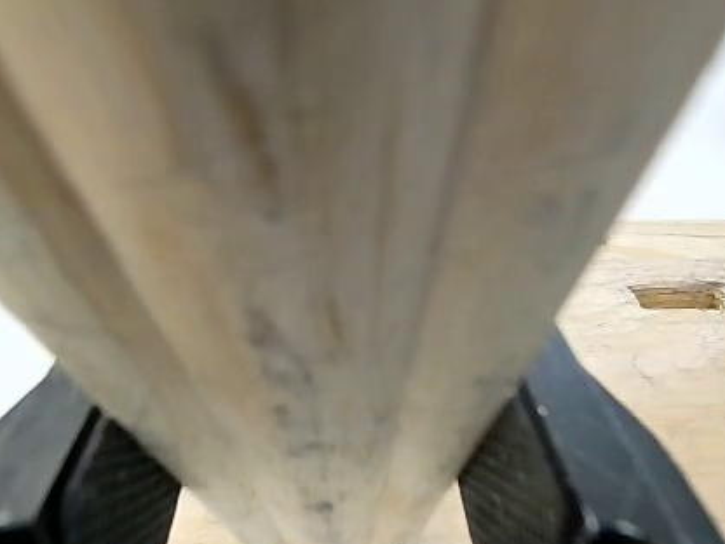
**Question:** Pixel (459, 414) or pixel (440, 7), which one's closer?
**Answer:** Pixel (440, 7).

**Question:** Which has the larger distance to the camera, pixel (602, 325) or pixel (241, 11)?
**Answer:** Pixel (602, 325).

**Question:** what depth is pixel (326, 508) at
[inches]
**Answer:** About 2.9 inches.

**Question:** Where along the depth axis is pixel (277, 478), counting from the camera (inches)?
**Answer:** About 2.7 inches.

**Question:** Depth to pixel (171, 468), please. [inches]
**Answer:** About 2.7 inches.

